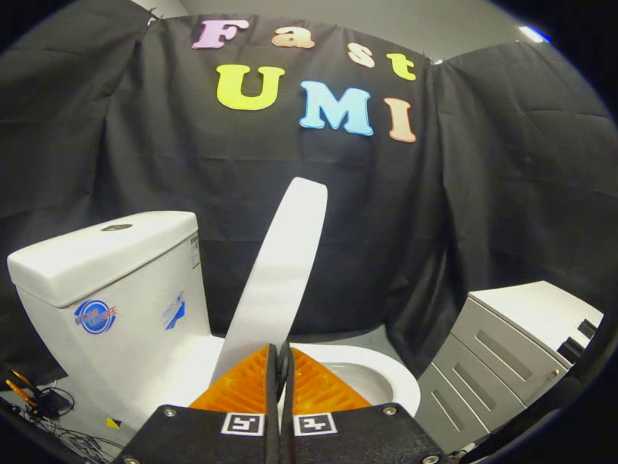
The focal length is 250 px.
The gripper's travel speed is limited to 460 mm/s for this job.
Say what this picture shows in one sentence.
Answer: The picture shows a gripper with orange fingers in front of a white toilet, with black curtains and colourful letters behind it.
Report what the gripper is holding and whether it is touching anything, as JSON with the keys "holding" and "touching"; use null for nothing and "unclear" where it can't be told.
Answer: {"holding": null, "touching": "unclear"}
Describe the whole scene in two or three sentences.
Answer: A white toilet with its lid or seat raised stands in front of black curtains, with a gripper with orange fingers in the foreground. Colourful letters reading "Fast UMI" are on the curtain above. A small drawer cabinet is on the right, and some cables lie on the floor at the lower left.
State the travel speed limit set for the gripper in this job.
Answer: The travel speed limit is 460 mm/s.
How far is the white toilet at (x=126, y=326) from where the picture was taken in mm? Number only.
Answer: 192
